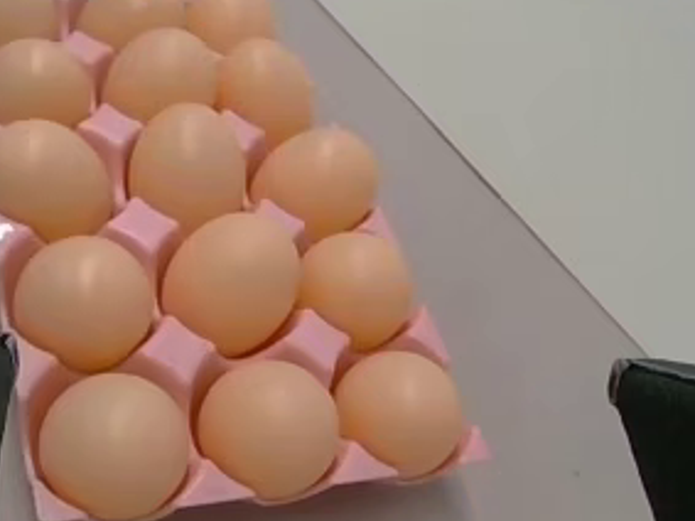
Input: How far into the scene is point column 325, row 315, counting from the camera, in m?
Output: about 0.299 m
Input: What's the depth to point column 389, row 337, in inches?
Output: about 12.1 in
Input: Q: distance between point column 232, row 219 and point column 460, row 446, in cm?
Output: about 9.7 cm
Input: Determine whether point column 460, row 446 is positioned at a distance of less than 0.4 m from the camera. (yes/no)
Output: yes
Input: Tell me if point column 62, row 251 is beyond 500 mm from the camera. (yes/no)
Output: no
